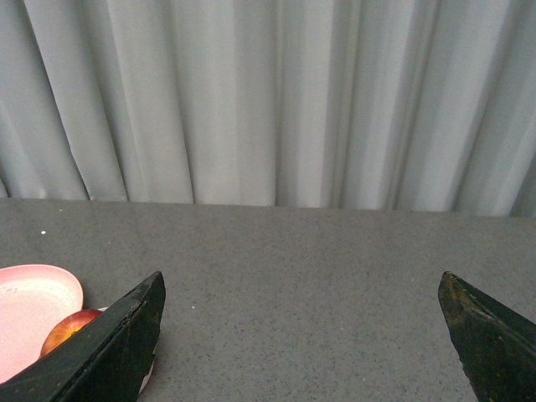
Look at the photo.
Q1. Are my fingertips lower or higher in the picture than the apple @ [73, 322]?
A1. higher

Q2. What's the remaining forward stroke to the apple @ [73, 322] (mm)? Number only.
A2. 147

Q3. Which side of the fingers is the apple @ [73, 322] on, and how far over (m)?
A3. 0.200 to the left

